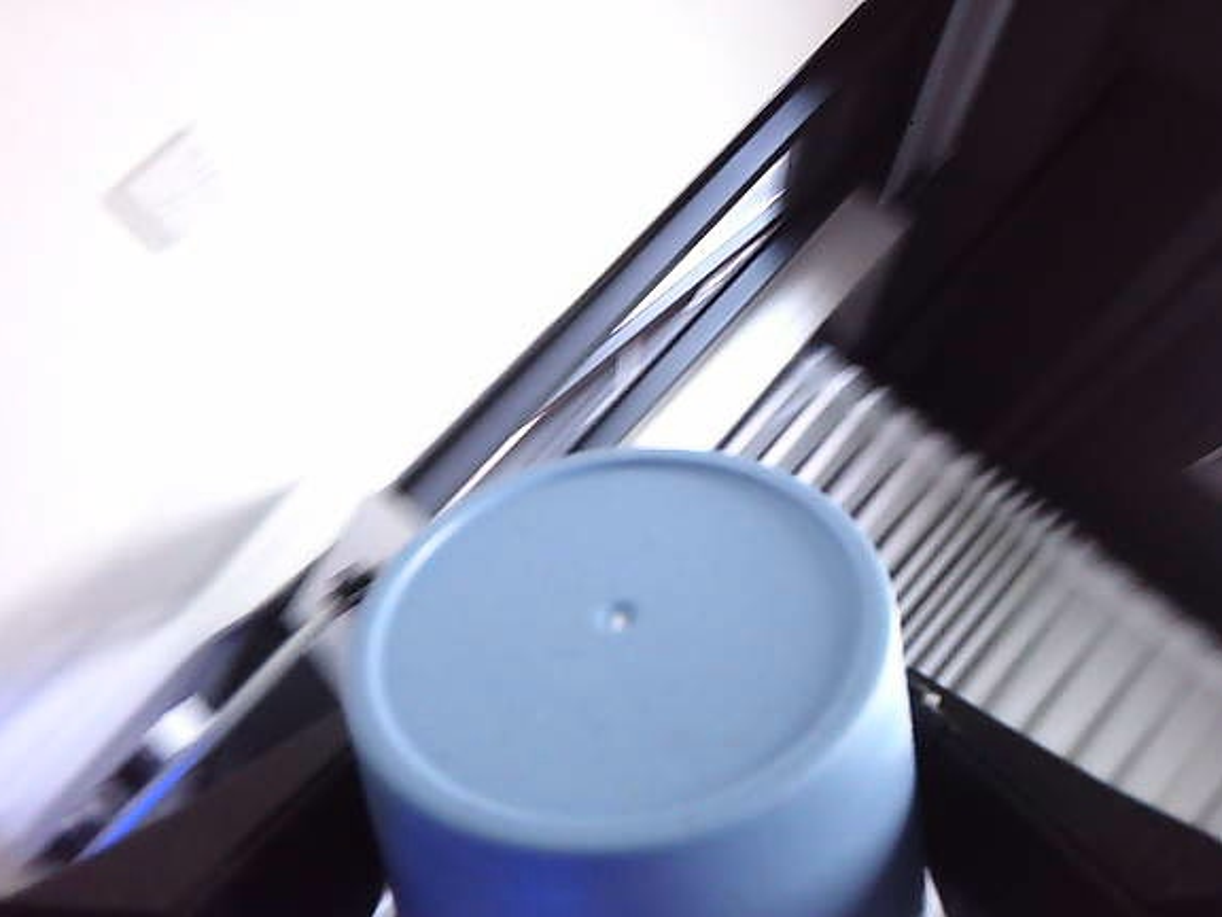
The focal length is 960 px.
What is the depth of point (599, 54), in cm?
122.4
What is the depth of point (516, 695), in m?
0.092
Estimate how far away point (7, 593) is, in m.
1.035
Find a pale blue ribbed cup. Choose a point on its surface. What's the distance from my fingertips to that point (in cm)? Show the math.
Where the fingertips would meet: at (653, 705), depth ≈ 13.3 cm
Pale blue ribbed cup: at (626, 695), depth ≈ 9.1 cm
Ahead = object depth - fingertip depth = 9.1 - 13.3 = -4.2 cm
Right of the fingertips ≈ -0.3 cm
Down from the fingertips ≈ -0.9 cm
Total distance = sqrt(ahead^2 + right^2 + down^2) = sqrt((-4.2)^2 + (-0.3)^2 + (-0.9)^2) = 4.3 cm
